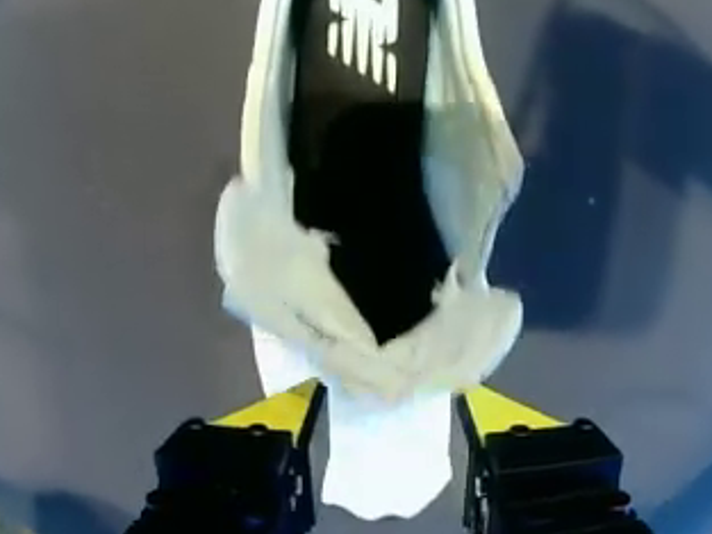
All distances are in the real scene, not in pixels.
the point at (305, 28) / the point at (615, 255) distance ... 20.7 cm.
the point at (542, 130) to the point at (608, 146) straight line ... 4.3 cm.
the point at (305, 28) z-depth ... 18.6 cm.
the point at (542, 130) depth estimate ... 23.3 cm.
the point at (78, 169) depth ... 23.1 cm.
